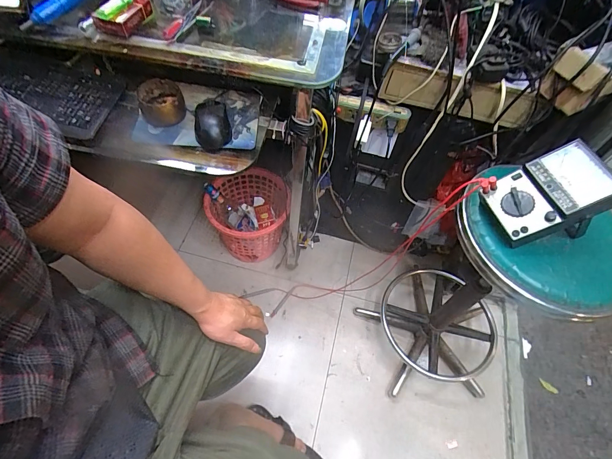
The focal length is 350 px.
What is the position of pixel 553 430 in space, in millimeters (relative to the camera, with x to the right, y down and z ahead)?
(832, 676, 1172)

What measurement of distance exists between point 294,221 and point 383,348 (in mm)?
509

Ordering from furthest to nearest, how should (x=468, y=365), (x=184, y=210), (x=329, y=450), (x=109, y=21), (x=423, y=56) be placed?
(x=184, y=210) > (x=468, y=365) > (x=329, y=450) > (x=423, y=56) > (x=109, y=21)

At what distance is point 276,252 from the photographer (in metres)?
1.237

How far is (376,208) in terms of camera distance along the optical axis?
1.095 meters

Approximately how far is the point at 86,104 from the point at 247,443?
67.3 cm

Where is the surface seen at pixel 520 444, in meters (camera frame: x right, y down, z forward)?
(0.629, 0.633, 1.023)

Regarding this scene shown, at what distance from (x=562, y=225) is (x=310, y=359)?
800mm

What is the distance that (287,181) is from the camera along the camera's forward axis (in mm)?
1173

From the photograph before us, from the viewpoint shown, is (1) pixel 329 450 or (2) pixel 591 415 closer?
(1) pixel 329 450

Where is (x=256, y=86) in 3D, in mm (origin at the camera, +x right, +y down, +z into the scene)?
(-95, -275, 667)

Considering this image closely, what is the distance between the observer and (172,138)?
24.79 inches

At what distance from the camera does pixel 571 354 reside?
1.320m

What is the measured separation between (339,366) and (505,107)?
843 mm

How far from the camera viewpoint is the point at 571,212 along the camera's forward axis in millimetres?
518

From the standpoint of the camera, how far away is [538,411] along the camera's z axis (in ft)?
3.887

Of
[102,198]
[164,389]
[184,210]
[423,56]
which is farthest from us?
[184,210]

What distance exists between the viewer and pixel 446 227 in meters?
1.227

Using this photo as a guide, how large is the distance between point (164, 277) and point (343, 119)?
520 mm

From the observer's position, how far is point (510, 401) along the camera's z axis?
3.569 ft

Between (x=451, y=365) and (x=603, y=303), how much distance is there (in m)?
0.622

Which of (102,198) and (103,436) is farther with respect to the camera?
(102,198)

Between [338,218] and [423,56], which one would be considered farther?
[338,218]
